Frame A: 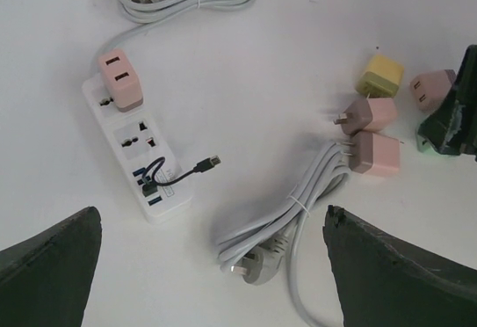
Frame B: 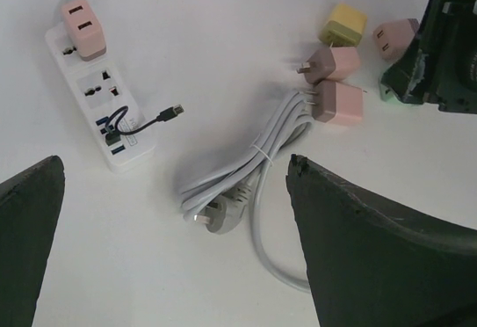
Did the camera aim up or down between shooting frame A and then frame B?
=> Down.
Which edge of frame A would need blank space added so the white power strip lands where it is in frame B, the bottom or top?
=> Bottom.
